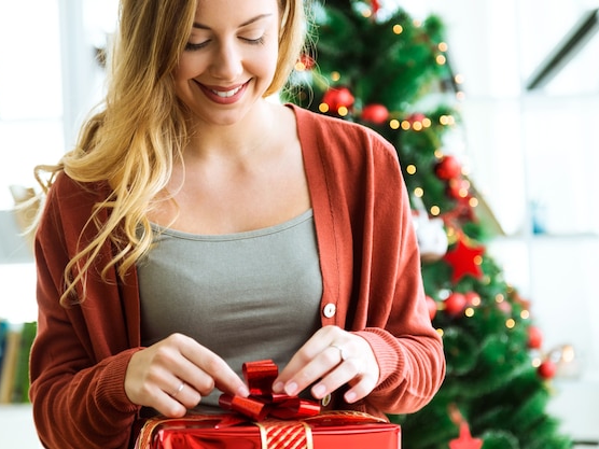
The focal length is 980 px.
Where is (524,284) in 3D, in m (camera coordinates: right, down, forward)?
(0.75, 0.20, 3.29)

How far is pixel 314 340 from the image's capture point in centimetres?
114

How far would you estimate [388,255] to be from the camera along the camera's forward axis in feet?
4.48

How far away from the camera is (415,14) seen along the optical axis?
329 centimetres

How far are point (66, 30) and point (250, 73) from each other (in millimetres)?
1996

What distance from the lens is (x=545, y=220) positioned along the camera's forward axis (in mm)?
3295

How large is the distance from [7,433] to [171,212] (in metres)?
2.06

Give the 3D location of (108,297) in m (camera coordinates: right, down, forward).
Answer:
(-0.26, 0.10, 1.36)

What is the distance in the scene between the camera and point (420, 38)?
8.29 ft

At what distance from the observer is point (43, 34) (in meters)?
3.21

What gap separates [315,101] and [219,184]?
1.09 metres

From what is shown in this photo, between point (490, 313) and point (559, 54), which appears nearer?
point (490, 313)

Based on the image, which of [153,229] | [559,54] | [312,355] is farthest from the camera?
[559,54]

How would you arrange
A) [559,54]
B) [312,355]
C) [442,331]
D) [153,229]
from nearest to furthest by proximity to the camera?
[312,355] → [153,229] → [442,331] → [559,54]

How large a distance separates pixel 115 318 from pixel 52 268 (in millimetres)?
121

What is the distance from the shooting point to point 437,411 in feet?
8.25

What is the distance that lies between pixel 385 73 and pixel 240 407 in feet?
4.98

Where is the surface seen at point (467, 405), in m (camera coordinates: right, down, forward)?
(0.45, 0.48, 2.61)

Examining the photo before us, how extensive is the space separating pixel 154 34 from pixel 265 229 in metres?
0.30

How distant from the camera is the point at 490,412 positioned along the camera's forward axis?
8.61 feet

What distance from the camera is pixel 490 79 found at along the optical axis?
3334 millimetres

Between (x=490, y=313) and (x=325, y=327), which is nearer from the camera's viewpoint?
(x=325, y=327)

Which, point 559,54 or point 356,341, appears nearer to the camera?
point 356,341
